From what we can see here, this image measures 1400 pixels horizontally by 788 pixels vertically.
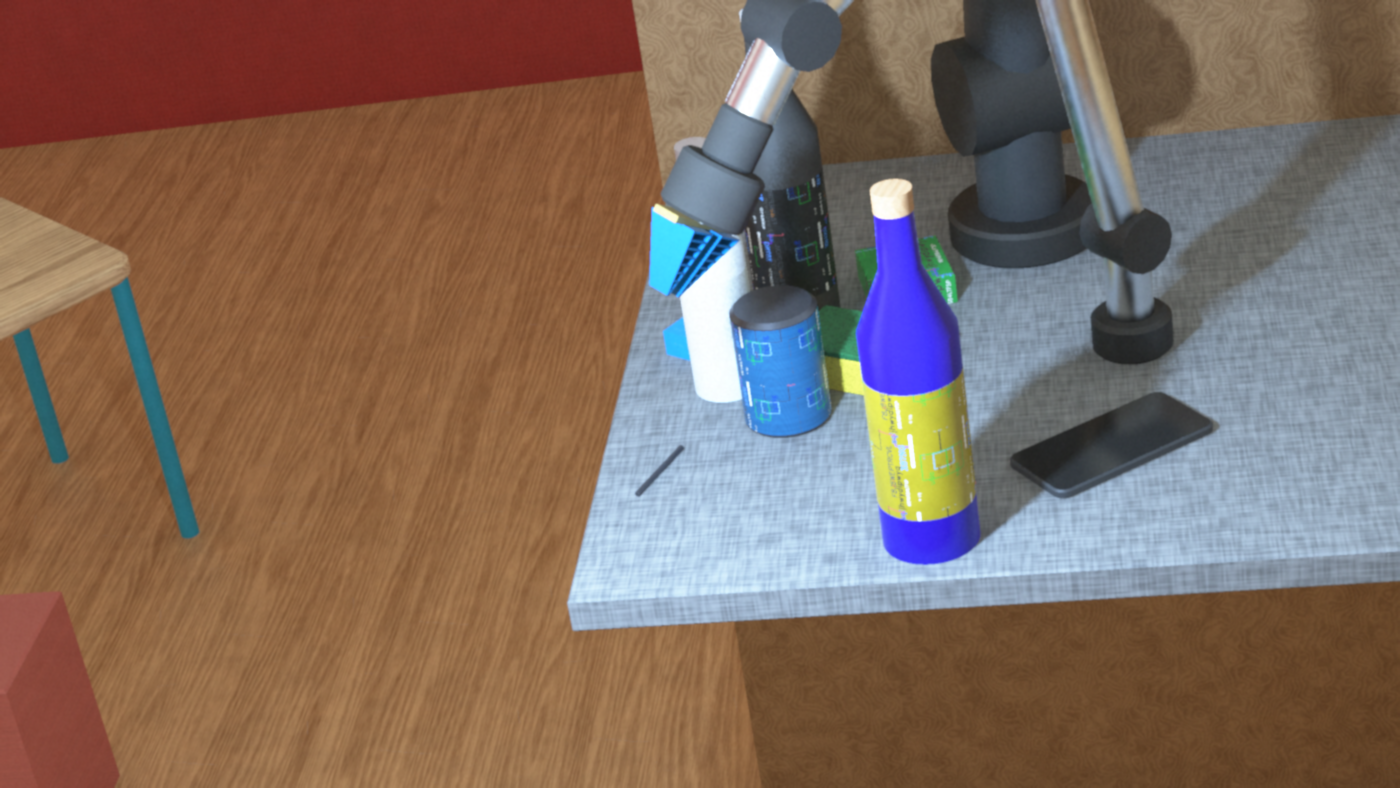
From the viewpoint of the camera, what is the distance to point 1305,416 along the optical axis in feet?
6.832

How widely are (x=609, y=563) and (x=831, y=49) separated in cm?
44.6

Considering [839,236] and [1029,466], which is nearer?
[1029,466]

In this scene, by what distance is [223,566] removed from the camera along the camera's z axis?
377.4 centimetres

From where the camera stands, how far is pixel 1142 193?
8.101 feet

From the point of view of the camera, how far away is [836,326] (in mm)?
2243

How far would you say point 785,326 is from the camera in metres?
2.114

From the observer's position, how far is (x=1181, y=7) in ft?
8.220

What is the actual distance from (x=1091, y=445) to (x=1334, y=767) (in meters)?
1.037

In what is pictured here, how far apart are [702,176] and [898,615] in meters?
1.108

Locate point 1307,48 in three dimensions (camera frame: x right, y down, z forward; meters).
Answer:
(0.590, -0.336, 2.514)

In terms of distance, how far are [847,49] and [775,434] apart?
552mm

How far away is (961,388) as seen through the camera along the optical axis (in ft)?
6.311

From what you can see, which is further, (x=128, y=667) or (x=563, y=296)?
(x=563, y=296)

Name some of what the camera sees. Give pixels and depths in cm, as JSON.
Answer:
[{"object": "bottle", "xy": [915, 396], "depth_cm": 190.1}]

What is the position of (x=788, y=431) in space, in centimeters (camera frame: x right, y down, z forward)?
(7.4, 3.1, 216.1)

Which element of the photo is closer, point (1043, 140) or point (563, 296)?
point (1043, 140)

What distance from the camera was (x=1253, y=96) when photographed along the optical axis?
100.19 inches
